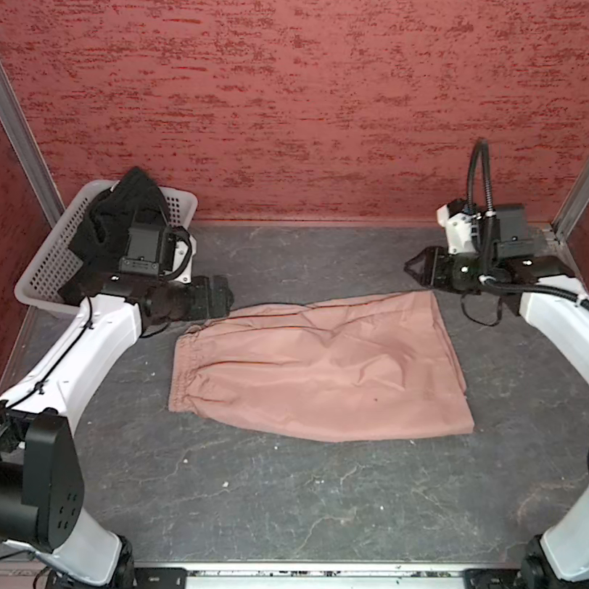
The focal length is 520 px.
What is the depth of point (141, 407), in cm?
94.3
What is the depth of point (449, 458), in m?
0.892
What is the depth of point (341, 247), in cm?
120.0
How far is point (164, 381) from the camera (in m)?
0.974
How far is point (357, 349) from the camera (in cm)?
97.8
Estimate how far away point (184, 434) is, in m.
0.916
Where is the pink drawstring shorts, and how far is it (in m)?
(359, 368), 0.945 m
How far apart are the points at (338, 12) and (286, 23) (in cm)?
8.8
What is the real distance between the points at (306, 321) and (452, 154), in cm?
47.4
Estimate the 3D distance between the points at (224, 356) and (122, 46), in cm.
58.2
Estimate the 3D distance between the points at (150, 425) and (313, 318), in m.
0.362
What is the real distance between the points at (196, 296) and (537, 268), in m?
0.472
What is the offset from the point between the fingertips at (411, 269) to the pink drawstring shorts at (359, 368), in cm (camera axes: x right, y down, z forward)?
-8.6, 17.7, 3.6
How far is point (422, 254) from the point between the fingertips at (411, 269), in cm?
7.3
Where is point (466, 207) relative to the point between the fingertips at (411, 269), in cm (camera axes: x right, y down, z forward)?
6.4, -9.5, -9.0
